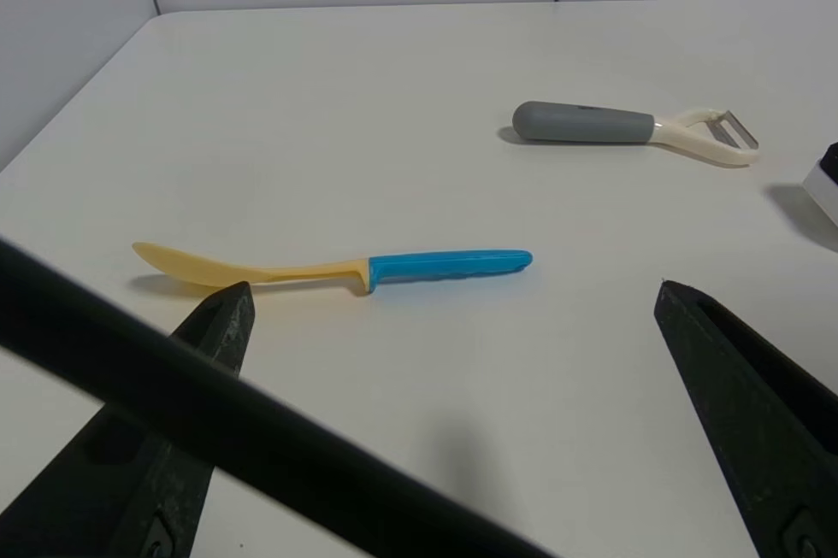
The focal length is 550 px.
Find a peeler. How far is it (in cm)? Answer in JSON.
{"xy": [545, 120], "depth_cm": 33.3}
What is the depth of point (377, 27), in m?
0.506
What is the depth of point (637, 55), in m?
0.443
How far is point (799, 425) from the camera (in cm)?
8.0
